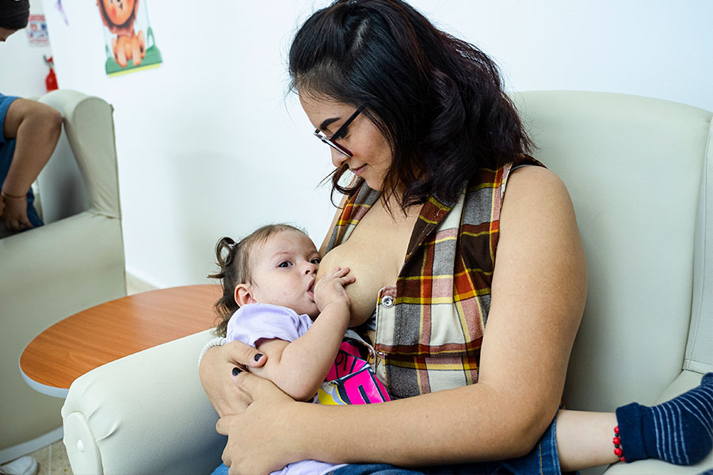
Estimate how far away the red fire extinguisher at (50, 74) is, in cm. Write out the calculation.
Edges: (47, 56), (52, 91)
Actual size ≈ 33.7 cm
Size in the image = √((52 − 47)² + (91 − 56)²) = 35 px
Focal length ≈ 570 px
Distance from the camera = focal length × actual size / size in the image = 570 × 33.7 / 35 = 548.8 cm
